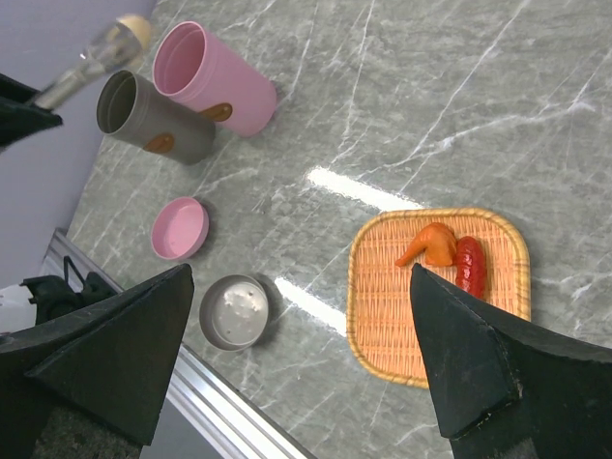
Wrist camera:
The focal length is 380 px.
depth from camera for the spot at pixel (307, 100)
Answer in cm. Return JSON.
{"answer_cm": 58.2}
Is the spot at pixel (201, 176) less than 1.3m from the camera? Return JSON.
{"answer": true}
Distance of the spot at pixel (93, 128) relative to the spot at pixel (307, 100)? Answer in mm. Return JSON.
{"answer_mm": 567}
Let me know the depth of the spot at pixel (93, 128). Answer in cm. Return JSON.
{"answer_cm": 86.7}
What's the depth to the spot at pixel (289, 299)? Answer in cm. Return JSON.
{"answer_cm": 54.4}
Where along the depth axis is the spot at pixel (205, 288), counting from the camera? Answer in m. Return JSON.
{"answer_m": 0.631}
